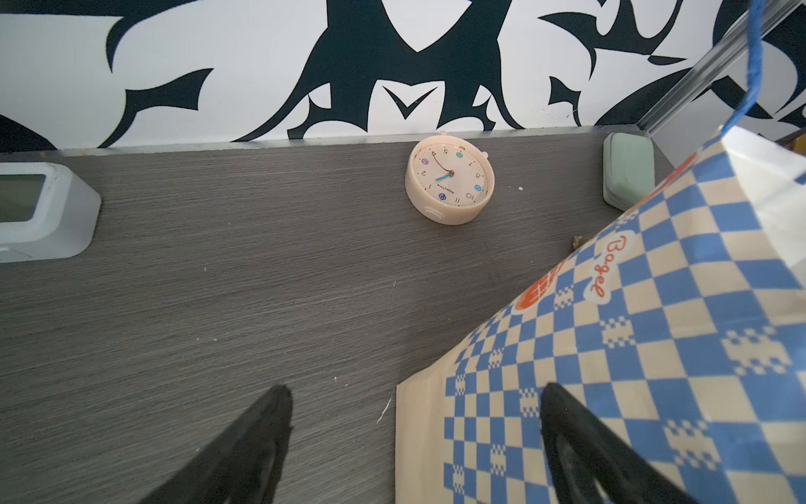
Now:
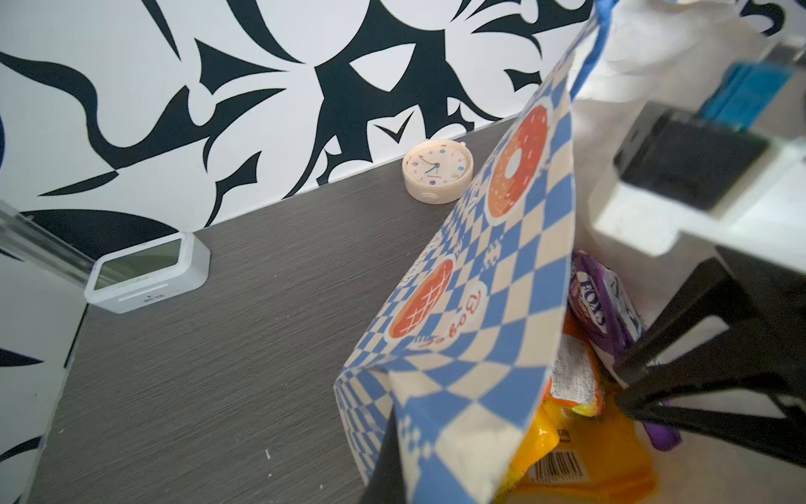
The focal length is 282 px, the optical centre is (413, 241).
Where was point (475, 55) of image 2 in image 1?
[529, 47]
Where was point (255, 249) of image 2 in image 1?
[178, 215]
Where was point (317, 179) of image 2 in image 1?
[289, 131]
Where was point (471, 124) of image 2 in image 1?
[492, 124]
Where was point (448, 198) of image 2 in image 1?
[453, 220]
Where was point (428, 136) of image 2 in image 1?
[441, 123]
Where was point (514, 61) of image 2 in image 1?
[564, 70]
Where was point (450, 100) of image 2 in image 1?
[481, 89]
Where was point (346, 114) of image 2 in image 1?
[351, 60]
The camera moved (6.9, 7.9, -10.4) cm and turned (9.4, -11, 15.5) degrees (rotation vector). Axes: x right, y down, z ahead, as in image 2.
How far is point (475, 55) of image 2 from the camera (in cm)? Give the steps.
Same point in image 1: (529, 47)
Lens distortion: small, but non-square pixels can throw off triangulation
Depth by eye ≈ 53.6 cm
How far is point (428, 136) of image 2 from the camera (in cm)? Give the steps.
Same point in image 1: (441, 123)
Lens distortion: small, but non-square pixels can throw off triangulation
Depth by eye ≈ 60.4 cm
